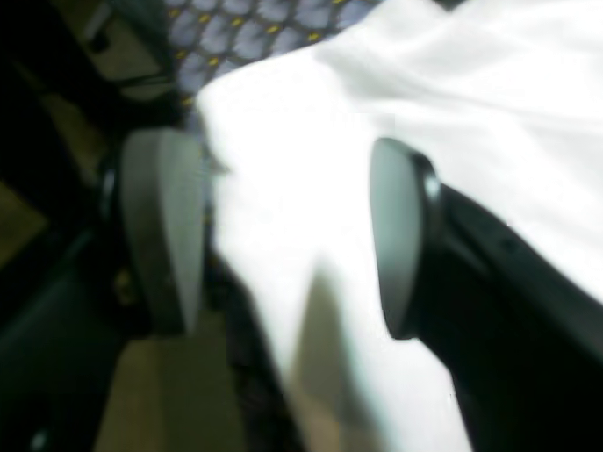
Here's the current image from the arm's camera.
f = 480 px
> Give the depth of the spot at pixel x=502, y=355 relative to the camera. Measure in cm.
7.2 centimetres
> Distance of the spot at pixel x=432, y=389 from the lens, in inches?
6.4 inches
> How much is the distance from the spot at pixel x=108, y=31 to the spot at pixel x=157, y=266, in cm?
144.6 centimetres
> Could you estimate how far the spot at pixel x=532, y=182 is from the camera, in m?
0.172 metres
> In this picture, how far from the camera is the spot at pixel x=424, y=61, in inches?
7.5 inches
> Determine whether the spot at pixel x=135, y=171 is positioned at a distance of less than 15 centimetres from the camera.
Yep
